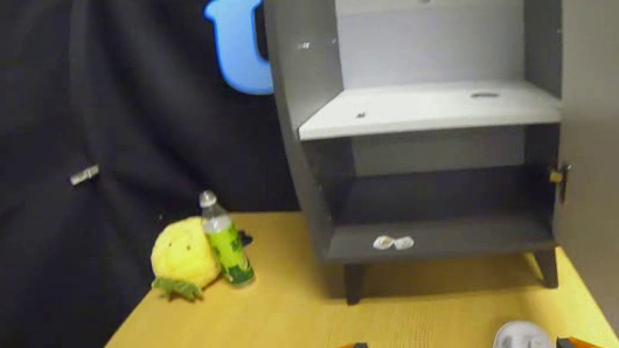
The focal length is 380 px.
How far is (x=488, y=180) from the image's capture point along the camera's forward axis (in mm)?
676

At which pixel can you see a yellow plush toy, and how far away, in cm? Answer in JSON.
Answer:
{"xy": [182, 258], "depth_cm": 68.8}

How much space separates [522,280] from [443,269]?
0.148 m

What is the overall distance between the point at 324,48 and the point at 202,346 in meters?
0.595

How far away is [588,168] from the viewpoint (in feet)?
1.063

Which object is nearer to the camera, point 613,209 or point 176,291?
point 613,209

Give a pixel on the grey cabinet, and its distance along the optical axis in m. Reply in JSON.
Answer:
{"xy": [303, 46], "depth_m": 0.503}

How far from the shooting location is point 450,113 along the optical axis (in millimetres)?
437

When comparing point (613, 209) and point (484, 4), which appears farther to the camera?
point (484, 4)

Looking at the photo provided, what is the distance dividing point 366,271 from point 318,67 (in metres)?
0.424

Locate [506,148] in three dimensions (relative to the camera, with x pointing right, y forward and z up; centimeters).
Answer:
(40.3, 71.7, 6.4)

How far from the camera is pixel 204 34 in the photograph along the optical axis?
814mm

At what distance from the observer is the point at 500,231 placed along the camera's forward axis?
1.646 feet

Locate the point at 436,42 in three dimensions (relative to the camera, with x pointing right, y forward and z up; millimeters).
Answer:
(212, 634, 278)

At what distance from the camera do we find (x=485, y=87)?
22.59 inches

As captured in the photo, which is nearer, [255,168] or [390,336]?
[390,336]

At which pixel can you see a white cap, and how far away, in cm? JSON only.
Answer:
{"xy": [209, 200], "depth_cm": 65.6}

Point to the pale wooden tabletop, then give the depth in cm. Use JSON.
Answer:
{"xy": [408, 336], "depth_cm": 50.2}

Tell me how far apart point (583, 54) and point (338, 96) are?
1.405ft

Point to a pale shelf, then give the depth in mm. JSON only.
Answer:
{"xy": [430, 109], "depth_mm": 470}

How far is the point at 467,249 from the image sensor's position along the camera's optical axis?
18.98 inches

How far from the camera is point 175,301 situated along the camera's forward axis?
2.395 ft
